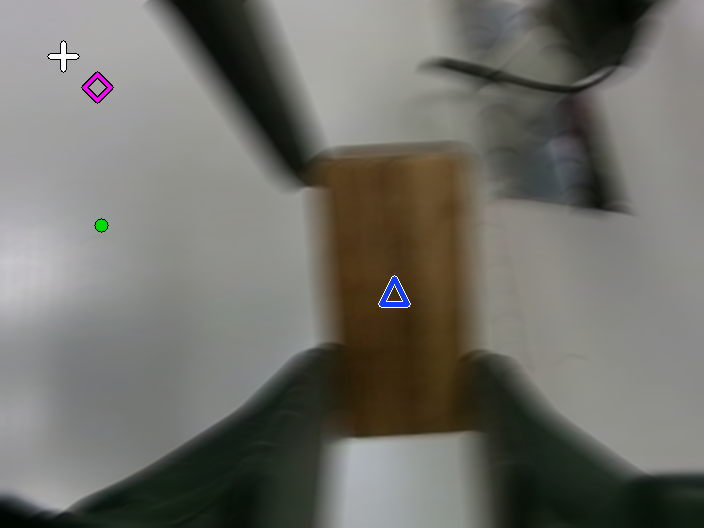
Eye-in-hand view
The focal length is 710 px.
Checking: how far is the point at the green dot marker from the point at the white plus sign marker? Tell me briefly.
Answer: Somewhere around 11.3 cm.
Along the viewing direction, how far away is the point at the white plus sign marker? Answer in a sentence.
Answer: The point at the white plus sign marker sits about 43.4 cm away.
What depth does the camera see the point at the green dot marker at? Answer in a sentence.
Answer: That's 39.5 cm.
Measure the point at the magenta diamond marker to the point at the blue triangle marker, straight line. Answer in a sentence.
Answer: I'd say 34.7 cm.
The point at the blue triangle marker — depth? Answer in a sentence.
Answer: The point at the blue triangle marker sits about 14.3 cm away.
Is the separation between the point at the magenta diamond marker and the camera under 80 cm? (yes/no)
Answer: Yes
